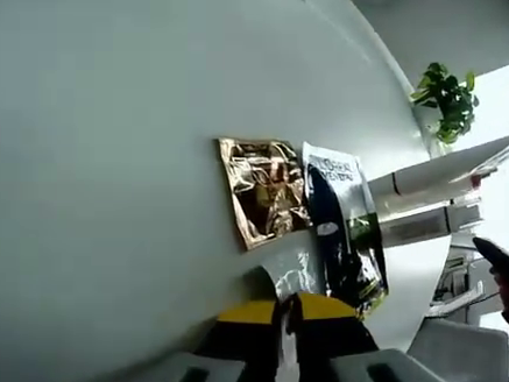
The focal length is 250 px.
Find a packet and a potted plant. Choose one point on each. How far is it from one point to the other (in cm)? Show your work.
Packet: at (263, 170), depth: about 14.8 cm
Potted plant: at (442, 93), depth: about 85.4 cm
Offset across the image: about 78.3 cm
Depth offset = 85.4 - 14.8 = 70.6 cm
Straight-line distance = sqrt(offset across the image^2 + depth offset^2) = sqrt(78.3^2 + 70.6^2) = 105.4 cm
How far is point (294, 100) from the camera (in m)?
0.203
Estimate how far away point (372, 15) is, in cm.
245.3
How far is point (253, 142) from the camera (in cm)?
14.9
